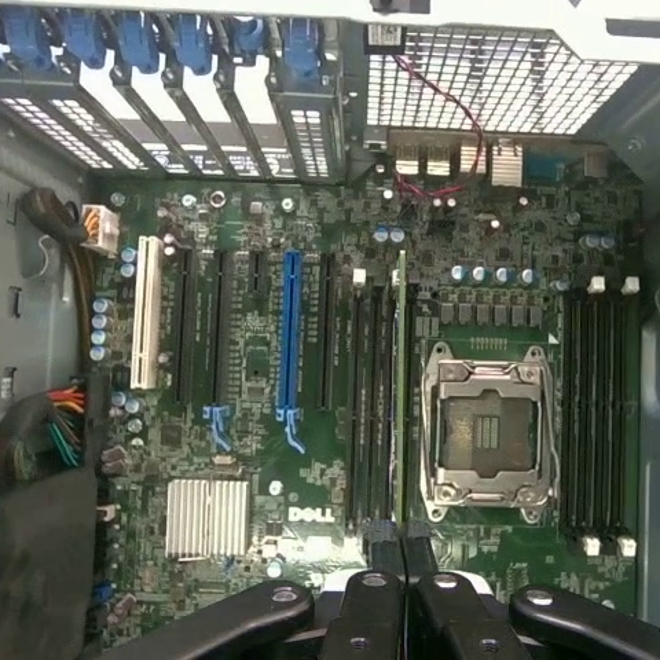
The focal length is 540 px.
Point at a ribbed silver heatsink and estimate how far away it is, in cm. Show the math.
Location: (206, 517)
Opposite edges: (167, 519), (248, 519)
Span in the image = 248 − 167 = 81 px
Physical span ≈ 4.5 cm
Distance from the camera = focal length × physical span ÷ span in the image = 540 × 4.5 ÷ 81 = 30.0 cm
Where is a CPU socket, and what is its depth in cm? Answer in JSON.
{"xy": [488, 435], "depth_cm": 31.4}
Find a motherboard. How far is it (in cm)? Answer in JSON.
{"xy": [165, 440], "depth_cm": 31.1}
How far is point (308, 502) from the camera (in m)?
0.312
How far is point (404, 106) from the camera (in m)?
0.265
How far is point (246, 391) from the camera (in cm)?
31.5
